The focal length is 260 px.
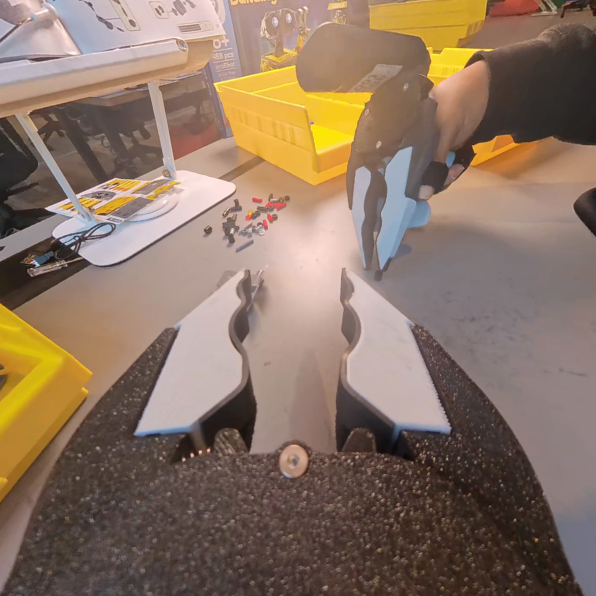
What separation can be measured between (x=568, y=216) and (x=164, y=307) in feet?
1.484

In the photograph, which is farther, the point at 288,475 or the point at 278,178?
the point at 278,178

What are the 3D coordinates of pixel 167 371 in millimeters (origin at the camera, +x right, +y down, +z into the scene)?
(-38, 22, 77)

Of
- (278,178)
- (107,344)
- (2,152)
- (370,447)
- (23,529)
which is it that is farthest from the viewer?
(2,152)

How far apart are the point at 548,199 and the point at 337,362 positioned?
0.346m

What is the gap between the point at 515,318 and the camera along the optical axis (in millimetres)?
208

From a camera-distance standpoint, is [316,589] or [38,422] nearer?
[316,589]

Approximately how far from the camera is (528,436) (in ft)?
0.504

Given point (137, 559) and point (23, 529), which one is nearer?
point (137, 559)

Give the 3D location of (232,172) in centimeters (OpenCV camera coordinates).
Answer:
(-11.5, -22.3, 45.6)

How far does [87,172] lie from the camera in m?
2.458

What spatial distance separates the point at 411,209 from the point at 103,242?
36.2 cm

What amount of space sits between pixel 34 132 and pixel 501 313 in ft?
1.517

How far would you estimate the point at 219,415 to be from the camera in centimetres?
6.5

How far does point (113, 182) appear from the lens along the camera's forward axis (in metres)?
0.474

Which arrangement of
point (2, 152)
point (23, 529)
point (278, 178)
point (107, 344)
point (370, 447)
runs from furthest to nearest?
point (2, 152) > point (278, 178) > point (107, 344) > point (23, 529) > point (370, 447)

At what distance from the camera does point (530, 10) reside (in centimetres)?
202.0

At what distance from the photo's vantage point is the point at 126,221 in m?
0.361

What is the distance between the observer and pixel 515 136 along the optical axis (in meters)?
0.256

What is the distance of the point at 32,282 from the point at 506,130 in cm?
52.7

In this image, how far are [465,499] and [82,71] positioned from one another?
377 millimetres

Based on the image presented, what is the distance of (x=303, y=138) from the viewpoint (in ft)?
1.123

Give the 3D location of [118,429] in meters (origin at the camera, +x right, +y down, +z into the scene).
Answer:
(-0.043, 0.031, 0.062)
